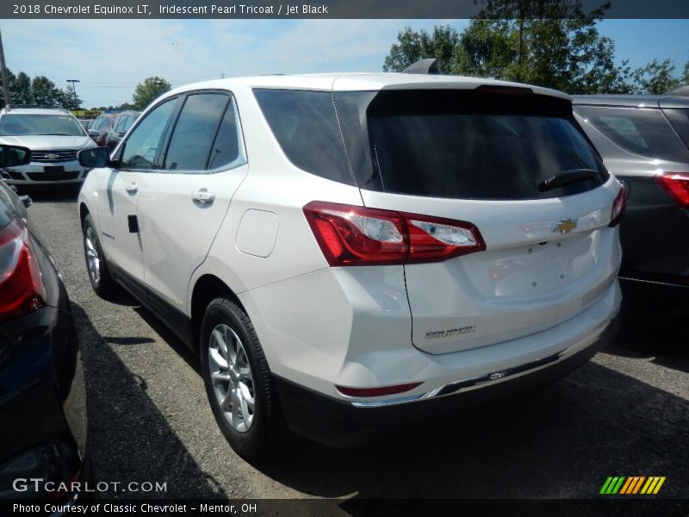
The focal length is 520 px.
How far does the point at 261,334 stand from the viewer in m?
2.18

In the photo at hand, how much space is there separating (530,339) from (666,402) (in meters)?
1.66

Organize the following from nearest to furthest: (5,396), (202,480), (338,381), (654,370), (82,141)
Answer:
(5,396) < (338,381) < (202,480) < (654,370) < (82,141)

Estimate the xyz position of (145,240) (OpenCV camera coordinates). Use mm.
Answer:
(-1280, -113, 3344)

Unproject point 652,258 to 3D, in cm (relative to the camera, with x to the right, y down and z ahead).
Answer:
(210, 0, 355)

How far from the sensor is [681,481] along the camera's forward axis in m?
2.46

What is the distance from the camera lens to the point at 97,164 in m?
4.02

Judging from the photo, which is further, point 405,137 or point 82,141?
point 82,141

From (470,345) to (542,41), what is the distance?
57.6 feet

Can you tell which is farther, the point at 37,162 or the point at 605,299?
the point at 37,162

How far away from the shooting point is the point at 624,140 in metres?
3.94

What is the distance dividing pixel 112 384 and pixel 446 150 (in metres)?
2.52

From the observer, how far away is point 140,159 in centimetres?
372

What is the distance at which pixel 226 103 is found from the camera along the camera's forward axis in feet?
9.13

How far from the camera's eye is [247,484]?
2406 mm

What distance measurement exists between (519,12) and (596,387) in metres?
17.5

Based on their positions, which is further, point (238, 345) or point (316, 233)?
point (238, 345)

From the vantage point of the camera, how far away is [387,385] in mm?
1833

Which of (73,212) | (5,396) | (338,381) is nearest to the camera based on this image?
(5,396)

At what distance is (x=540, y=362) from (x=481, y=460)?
0.75m

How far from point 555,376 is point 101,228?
3632 millimetres

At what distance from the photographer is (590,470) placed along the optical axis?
2.53m

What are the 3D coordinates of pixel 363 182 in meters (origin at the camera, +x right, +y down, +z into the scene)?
(0.07, -0.28, 1.89)
